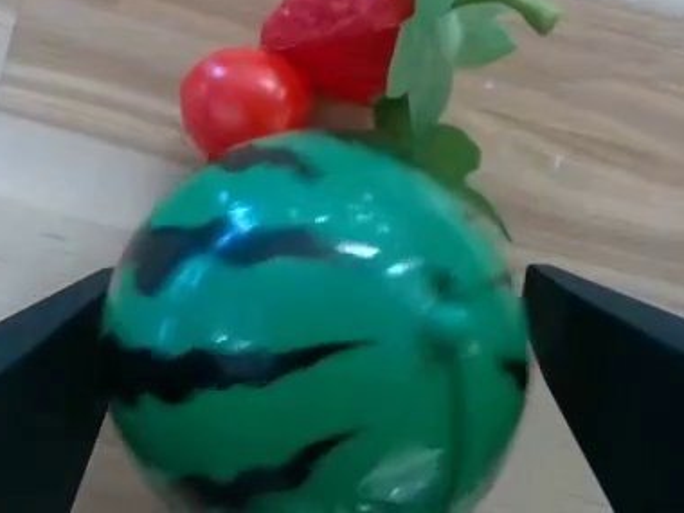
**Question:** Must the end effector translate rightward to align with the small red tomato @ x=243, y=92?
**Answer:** no

